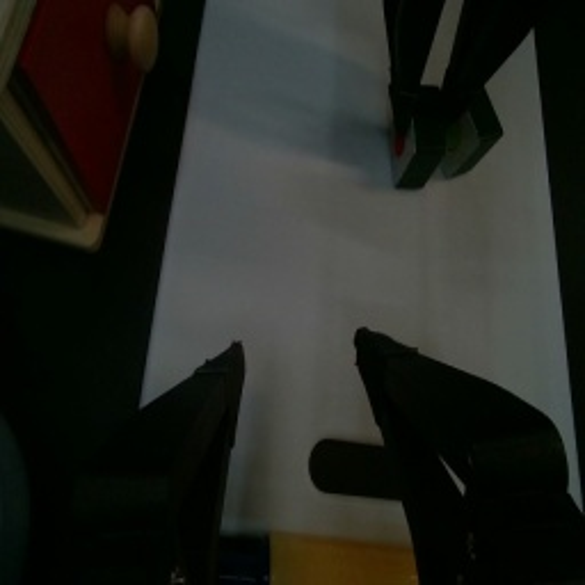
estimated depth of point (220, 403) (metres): 0.11
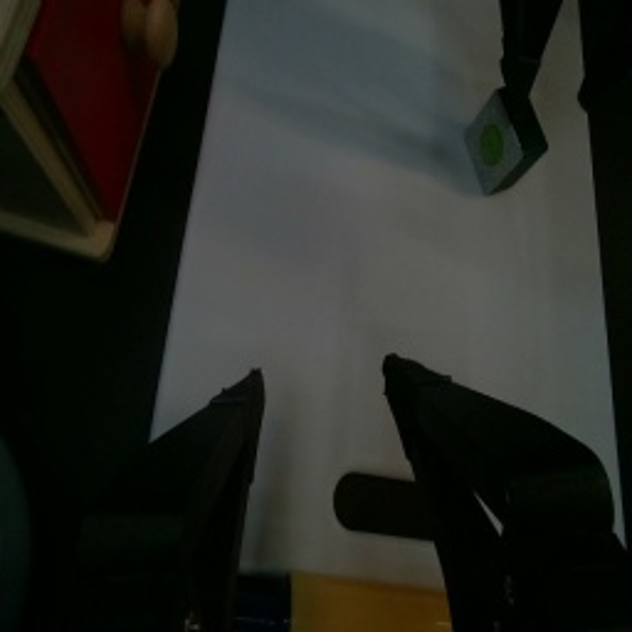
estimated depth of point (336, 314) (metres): 0.21
